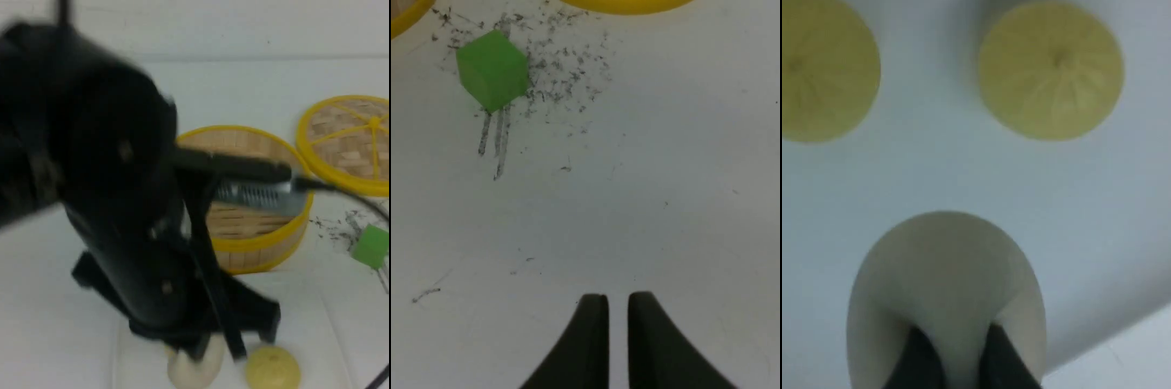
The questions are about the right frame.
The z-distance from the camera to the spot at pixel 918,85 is 260 mm.
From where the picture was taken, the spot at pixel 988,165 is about 270 mm away.
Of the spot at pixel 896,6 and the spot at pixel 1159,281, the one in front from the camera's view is the spot at pixel 896,6.
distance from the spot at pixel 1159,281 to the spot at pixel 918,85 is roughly 141 mm
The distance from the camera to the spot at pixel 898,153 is 262 mm.
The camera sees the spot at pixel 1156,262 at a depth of 293 mm.
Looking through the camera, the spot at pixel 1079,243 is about 284 mm away.
